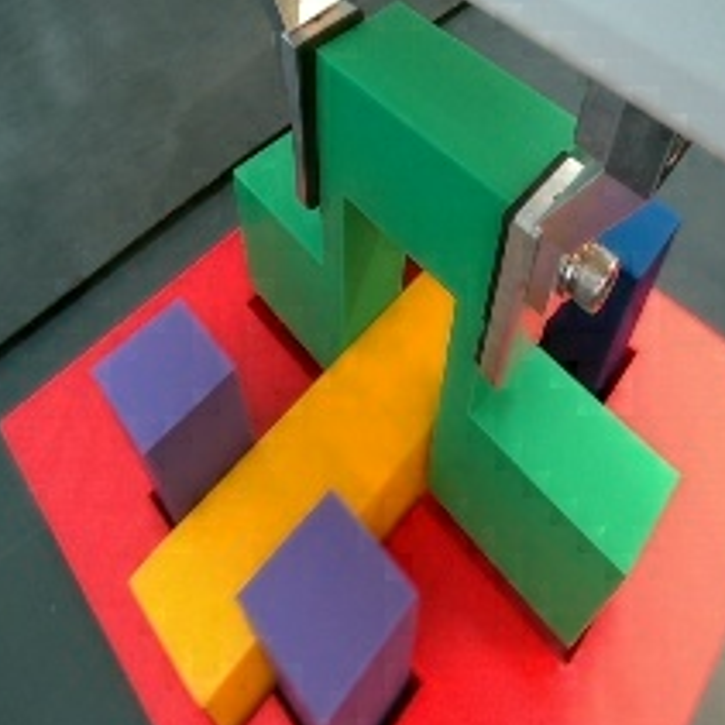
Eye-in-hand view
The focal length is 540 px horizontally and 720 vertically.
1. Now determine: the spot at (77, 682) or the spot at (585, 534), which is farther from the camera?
spot at (77, 682)
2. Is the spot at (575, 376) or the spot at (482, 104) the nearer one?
spot at (482, 104)
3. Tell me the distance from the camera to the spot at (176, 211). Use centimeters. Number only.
35.3
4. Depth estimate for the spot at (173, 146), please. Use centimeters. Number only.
34.1
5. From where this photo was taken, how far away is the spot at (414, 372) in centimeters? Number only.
18.4
